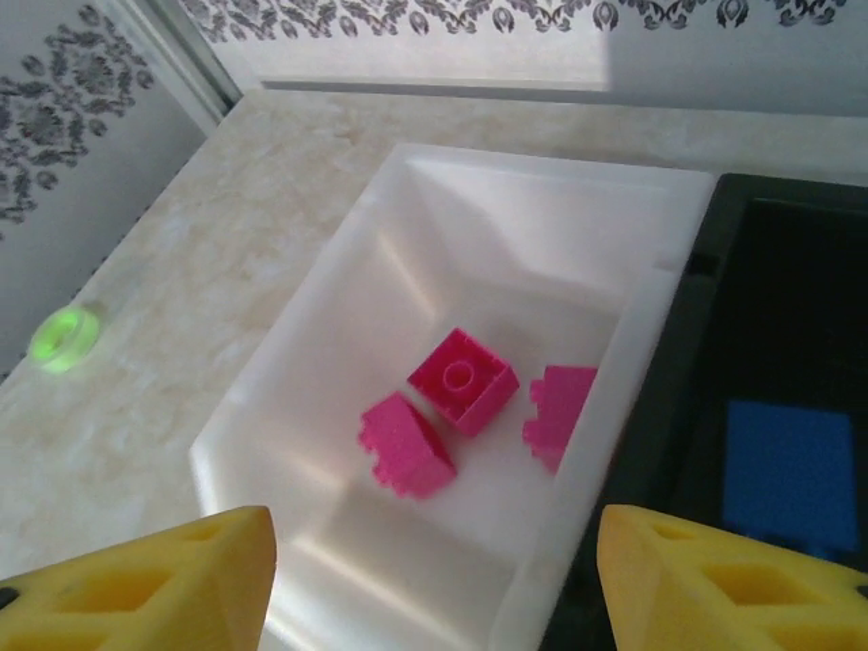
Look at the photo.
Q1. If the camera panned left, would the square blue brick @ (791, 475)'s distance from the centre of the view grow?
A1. yes

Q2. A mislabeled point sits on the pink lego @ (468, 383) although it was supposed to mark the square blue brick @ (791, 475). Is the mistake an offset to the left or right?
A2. left

